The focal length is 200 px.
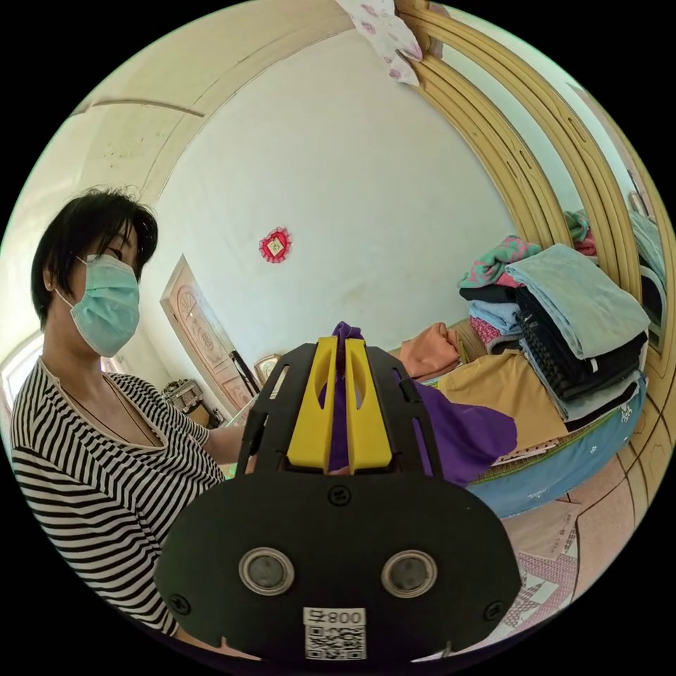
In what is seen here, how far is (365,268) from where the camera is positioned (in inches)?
50.81

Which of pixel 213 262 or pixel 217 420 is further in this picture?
pixel 217 420

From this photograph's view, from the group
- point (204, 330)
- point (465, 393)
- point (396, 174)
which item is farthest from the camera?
point (204, 330)

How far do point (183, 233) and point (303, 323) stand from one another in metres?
1.795

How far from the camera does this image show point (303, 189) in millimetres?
1176

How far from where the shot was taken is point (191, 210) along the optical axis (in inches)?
57.19

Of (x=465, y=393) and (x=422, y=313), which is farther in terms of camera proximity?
(x=422, y=313)

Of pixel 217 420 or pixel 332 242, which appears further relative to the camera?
pixel 217 420

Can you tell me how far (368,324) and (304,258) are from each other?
695 mm

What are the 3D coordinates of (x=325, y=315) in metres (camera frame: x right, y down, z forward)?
(-0.108, -0.216, 1.511)

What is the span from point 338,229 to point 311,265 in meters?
0.329

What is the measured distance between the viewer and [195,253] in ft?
5.430

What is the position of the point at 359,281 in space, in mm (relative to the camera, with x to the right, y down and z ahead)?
(139, -431, 1336)

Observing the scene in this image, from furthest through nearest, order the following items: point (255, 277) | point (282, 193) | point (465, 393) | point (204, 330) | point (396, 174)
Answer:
1. point (204, 330)
2. point (255, 277)
3. point (282, 193)
4. point (396, 174)
5. point (465, 393)

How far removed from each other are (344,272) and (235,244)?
1053 mm

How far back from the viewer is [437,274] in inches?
45.34

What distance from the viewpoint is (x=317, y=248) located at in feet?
4.361

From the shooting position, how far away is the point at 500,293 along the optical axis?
0.659 meters

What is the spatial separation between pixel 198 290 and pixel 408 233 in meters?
2.236

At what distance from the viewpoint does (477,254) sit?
1.012 metres

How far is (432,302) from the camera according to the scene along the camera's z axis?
4.034 ft

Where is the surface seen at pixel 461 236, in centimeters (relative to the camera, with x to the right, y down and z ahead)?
(77.5, -67.7, 100.6)

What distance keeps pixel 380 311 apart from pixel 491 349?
794mm
